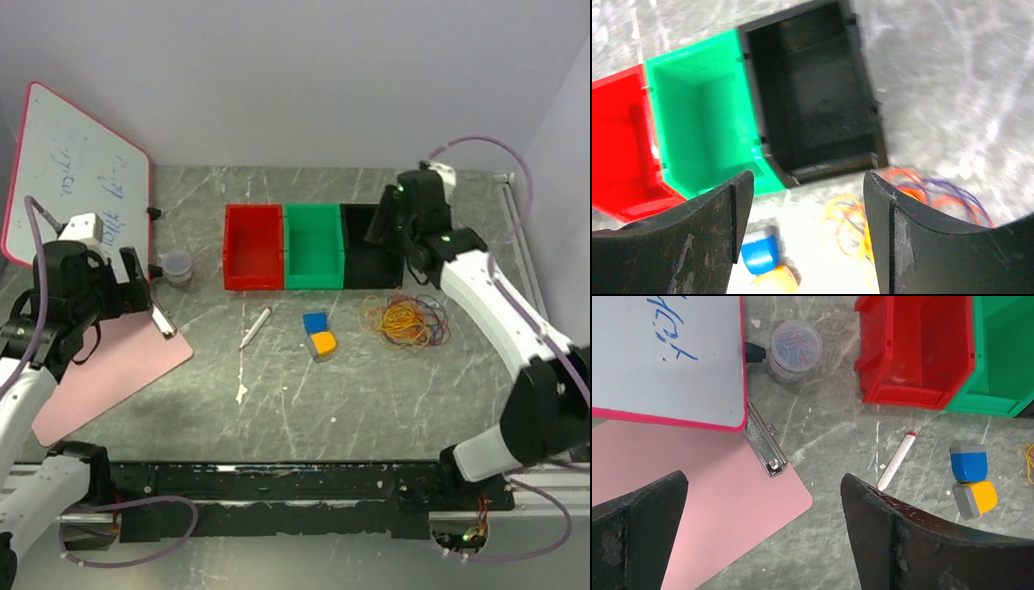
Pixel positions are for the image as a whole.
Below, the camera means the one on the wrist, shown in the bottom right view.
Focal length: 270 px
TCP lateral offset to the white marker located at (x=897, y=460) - right 176 mm
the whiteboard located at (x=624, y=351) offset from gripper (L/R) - left 96 mm
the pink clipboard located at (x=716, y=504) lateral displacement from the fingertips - left 63 mm
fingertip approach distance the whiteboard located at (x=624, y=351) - 80 mm
